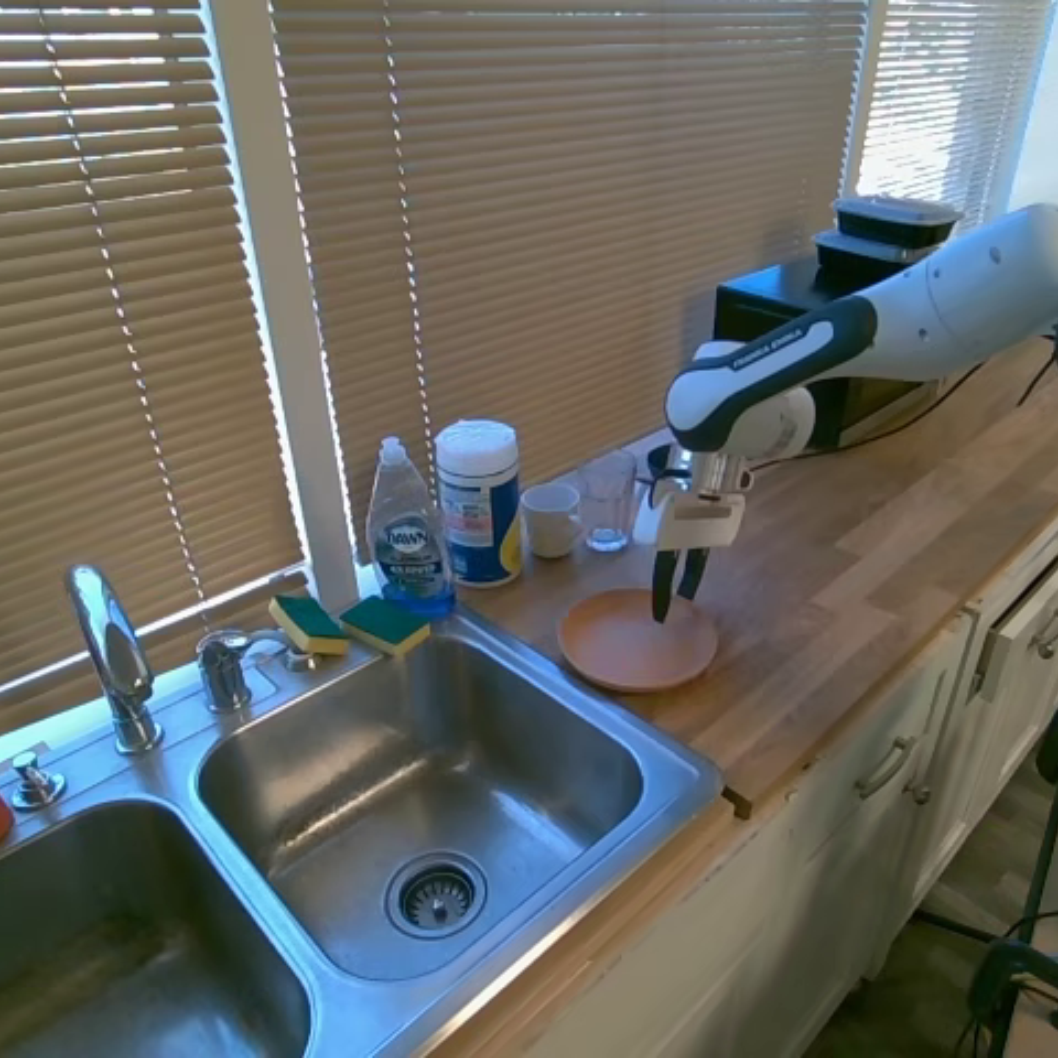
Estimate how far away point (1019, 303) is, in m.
0.74
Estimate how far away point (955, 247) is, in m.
0.77
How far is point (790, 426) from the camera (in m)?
0.97
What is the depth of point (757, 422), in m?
0.94
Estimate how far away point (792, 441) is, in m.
0.98
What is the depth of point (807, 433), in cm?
98.6
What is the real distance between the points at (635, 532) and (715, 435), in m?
0.17
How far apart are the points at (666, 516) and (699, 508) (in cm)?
7.5
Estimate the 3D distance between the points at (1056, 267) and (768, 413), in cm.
30.6
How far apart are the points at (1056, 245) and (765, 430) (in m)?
0.32
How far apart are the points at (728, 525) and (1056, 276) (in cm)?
51.1
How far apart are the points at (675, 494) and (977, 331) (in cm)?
37.3
